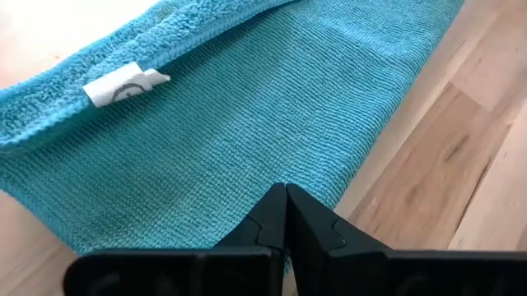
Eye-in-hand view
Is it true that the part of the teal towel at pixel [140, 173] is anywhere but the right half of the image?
yes
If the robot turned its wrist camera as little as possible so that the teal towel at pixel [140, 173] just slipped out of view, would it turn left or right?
right
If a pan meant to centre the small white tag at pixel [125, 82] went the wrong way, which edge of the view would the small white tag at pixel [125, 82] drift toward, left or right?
left
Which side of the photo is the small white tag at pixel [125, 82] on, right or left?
left
